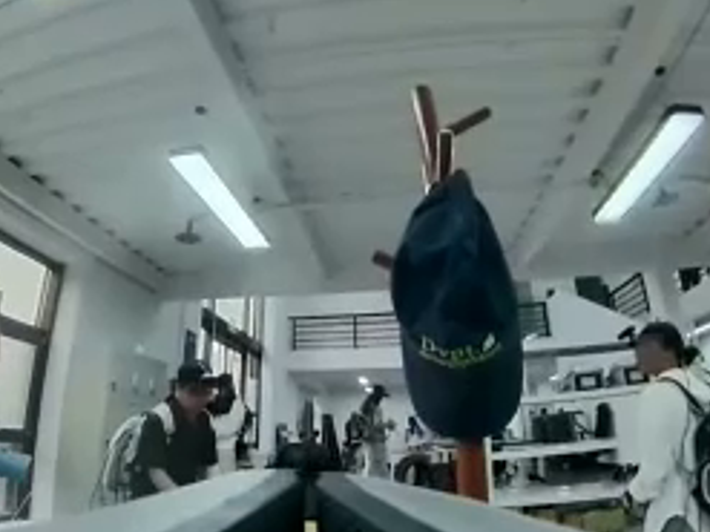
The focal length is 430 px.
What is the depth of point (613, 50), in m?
1.76
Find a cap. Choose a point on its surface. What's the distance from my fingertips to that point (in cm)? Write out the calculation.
Where the fingertips would meet: at (288, 467), depth ≈ 10.7 cm
Cap: at (455, 309), depth ≈ 39.3 cm
Forward = object depth - fingertip depth = 39.3 - 10.7 = 28.6 cm
Right of the fingertips ≈ 13.9 cm
Down from the fingertips ≈ -1.1 cm
Straight-line distance = sqrt(forward^2 + right^2 + down^2) = sqrt(28.6^2 + 13.9^2 + (-1.1)^2) = 31.8 cm
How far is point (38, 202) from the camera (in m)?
2.94
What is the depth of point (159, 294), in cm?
436.3
